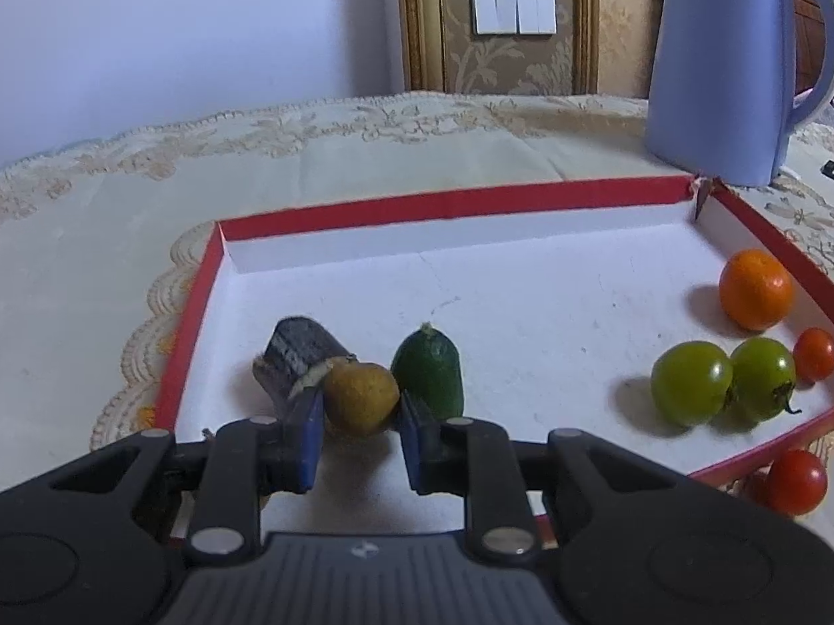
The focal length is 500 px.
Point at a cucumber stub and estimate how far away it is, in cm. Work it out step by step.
Location: (427, 369)
Edge pixels: (400, 344), (463, 395)
Size in pixels = √((463 - 400)² + (395 - 344)²) = 81 px
Physical size ≈ 2.9 cm
Depth = focal length × physical size / size in pixels = 500 × 2.9 / 81 = 17.9 cm
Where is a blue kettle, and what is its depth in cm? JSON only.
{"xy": [723, 116], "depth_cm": 32.4}
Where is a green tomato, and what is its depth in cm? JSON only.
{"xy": [694, 372], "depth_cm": 15.0}
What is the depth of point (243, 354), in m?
0.22
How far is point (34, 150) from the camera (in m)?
0.76
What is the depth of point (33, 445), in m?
0.18
